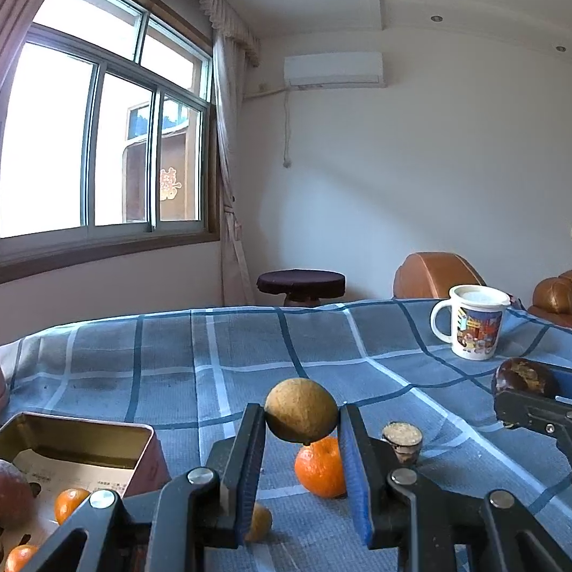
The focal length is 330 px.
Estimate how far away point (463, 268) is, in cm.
138.6
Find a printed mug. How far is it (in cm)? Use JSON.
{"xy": [475, 308], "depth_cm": 41.9}
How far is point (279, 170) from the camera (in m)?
2.478
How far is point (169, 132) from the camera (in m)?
1.802
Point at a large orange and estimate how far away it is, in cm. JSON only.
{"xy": [320, 475], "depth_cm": 20.6}
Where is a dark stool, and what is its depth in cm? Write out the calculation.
Pixel: (302, 288)
Edge pixels: (257, 288), (345, 288)
Size in pixels = 345 - 257 = 88 px
True size ~ 59.3 cm
Depth = focal length * true size / size in pixels = 330 * 59.3 / 88 = 222.4 cm
